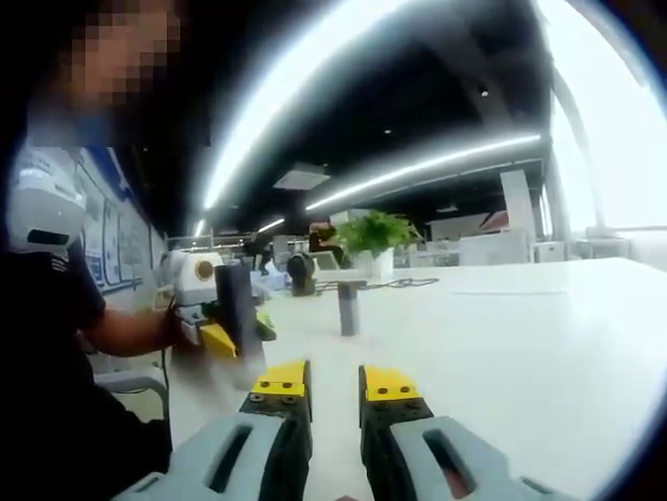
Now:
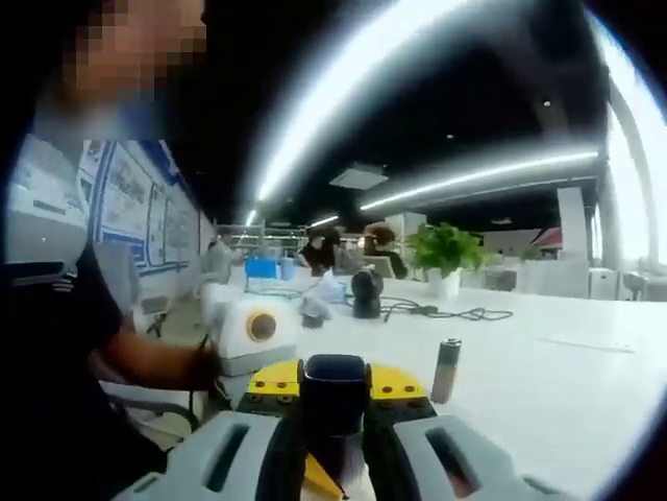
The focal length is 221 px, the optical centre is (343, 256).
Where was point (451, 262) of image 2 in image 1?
[380, 243]
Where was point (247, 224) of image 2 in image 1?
[196, 235]
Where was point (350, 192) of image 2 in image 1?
[294, 194]
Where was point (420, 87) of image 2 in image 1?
[357, 87]
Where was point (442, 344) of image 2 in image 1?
[338, 285]
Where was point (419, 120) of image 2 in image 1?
[357, 119]
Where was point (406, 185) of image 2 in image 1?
[349, 182]
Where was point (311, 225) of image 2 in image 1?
[258, 231]
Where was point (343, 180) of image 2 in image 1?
[286, 181]
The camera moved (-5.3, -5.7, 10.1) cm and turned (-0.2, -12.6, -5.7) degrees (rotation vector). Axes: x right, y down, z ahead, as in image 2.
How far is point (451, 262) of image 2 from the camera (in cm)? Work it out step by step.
Same point in image 1: (380, 243)
Lens distortion: too large to triangulate
Depth ≈ 81.1 cm
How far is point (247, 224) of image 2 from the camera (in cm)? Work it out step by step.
Same point in image 1: (196, 235)
Lens distortion: too large to triangulate
Depth ≈ 502.8 cm
